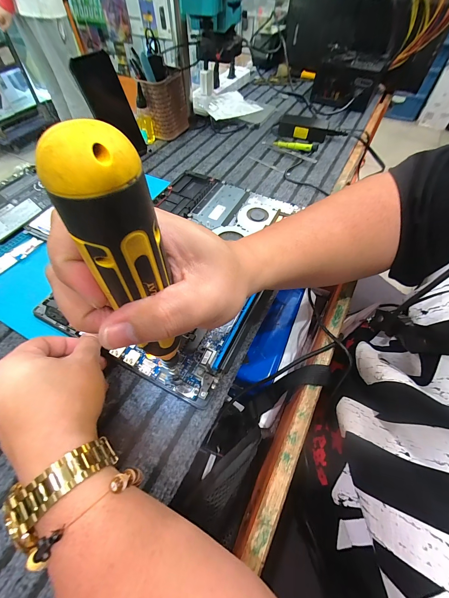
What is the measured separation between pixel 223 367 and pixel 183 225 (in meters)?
0.17

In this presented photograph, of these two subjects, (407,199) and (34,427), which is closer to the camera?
(34,427)

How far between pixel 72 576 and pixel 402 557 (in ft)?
0.65

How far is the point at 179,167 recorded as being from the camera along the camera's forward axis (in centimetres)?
52.2

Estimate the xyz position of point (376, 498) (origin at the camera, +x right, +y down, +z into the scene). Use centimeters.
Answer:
(11.5, 15.1, 19.3)

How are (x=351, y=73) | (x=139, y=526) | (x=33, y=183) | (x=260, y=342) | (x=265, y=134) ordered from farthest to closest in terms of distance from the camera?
(x=351, y=73), (x=265, y=134), (x=33, y=183), (x=260, y=342), (x=139, y=526)

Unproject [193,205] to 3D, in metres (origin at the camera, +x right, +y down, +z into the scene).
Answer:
(-0.052, -0.159, 0.433)

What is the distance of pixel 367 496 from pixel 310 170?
1.741 feet

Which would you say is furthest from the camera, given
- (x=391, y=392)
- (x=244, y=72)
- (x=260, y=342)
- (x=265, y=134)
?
(x=244, y=72)

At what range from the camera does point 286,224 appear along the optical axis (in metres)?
0.23

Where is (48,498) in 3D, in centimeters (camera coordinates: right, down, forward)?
(-10.9, 12.3, 15.7)

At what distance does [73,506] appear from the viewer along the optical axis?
0.16m

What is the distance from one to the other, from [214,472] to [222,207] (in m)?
0.37

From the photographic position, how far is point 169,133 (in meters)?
0.58

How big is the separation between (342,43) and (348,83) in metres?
0.21

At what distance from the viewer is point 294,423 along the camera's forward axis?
26.2cm

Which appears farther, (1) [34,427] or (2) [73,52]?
(2) [73,52]

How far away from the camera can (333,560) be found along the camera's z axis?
11.77 inches

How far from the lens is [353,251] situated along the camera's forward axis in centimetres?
24.9

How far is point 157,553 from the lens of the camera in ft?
0.51

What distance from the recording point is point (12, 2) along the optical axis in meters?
1.53

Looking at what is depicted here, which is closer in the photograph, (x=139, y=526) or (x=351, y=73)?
(x=139, y=526)

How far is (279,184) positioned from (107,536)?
53.3cm
